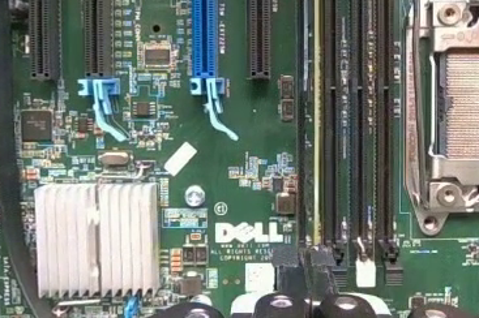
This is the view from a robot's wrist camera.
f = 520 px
If I flick the heatsink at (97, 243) sideways toward whichever left-or-right border of the image is farthest, does it go right or left?
Right.
To centre the heatsink, which direction would be productive to pan, right or left?
Left.
